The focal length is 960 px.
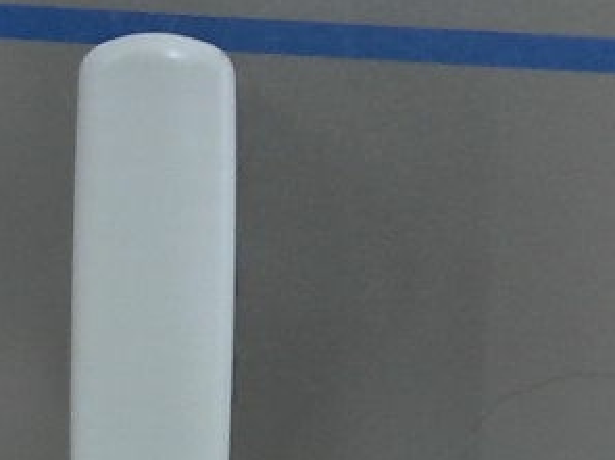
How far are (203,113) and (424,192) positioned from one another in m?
0.08

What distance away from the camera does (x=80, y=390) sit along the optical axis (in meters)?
0.22

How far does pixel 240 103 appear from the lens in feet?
0.89

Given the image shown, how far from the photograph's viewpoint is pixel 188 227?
0.718 ft

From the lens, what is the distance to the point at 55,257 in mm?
270

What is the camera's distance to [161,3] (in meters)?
0.27

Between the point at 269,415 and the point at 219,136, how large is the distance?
89mm

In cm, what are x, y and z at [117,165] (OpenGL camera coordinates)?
(-4.3, 1.5, -21.7)

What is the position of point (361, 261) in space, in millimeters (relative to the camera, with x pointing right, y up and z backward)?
(15, -9, -274)

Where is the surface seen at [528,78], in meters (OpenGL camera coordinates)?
(0.061, 0.042, -0.277)

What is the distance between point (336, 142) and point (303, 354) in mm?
61

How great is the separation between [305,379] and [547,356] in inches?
2.69

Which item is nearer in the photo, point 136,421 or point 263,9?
point 136,421

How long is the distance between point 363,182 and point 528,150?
1.84 inches

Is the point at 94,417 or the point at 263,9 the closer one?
the point at 94,417

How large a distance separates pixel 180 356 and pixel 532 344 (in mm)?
110

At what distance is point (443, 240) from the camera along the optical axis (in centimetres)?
27.5

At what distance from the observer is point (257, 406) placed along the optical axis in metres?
0.27

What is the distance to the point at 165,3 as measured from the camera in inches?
10.67

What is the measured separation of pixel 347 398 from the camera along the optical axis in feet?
0.90
